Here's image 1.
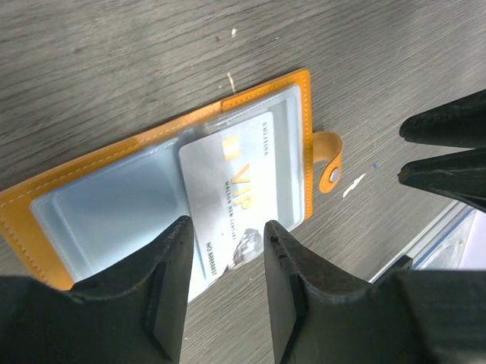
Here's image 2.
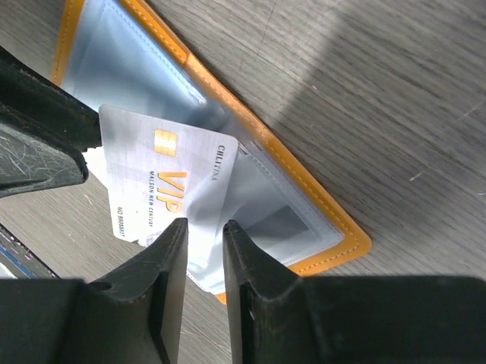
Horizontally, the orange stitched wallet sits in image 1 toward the left.
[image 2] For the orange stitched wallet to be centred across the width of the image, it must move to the right.
